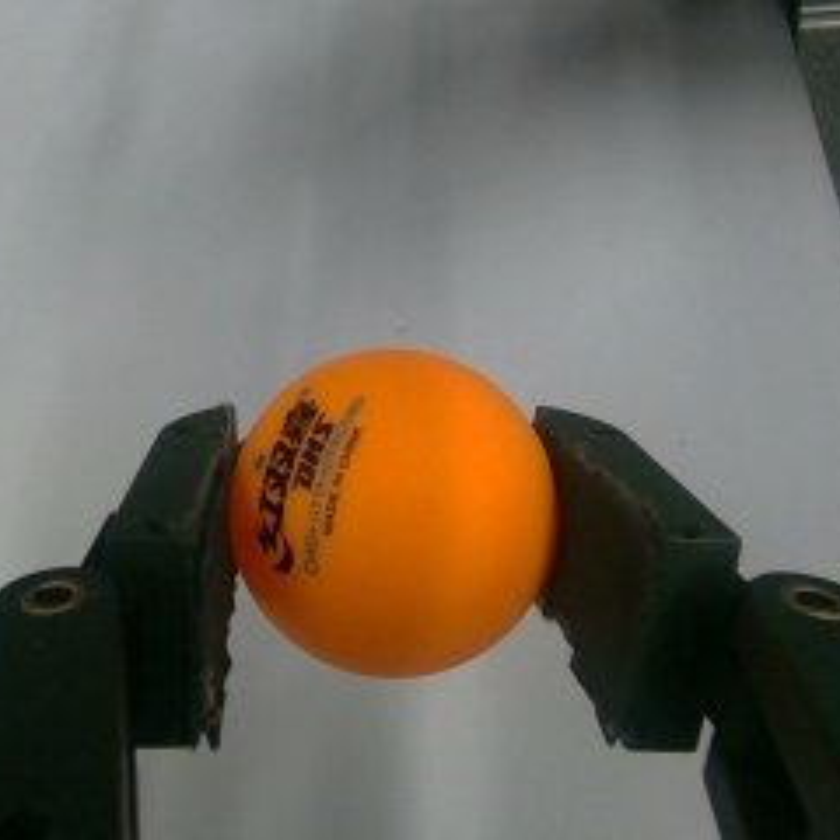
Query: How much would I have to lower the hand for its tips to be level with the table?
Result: around 8.1 centimetres
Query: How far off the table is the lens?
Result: around 18.8 centimetres
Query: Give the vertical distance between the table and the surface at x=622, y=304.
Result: around 0.0 centimetres
